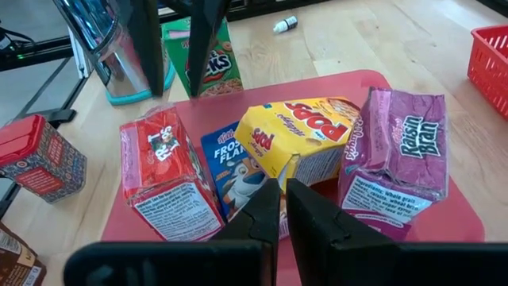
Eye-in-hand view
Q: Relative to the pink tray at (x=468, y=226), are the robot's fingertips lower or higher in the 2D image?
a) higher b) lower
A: a
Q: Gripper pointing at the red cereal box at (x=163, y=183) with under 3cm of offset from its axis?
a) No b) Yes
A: a
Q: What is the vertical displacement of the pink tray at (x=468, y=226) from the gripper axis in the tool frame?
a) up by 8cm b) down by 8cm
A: b
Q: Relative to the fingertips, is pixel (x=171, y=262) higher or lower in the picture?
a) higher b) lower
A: b
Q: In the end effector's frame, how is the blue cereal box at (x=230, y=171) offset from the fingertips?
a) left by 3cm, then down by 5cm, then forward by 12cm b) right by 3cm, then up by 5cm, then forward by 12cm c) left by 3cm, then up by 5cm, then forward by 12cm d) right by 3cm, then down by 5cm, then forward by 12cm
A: a
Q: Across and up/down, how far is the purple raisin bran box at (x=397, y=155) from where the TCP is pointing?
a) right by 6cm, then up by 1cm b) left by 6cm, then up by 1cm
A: a
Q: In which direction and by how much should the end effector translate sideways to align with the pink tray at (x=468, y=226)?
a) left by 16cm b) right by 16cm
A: b
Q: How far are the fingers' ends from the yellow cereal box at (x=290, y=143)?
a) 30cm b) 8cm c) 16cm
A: b
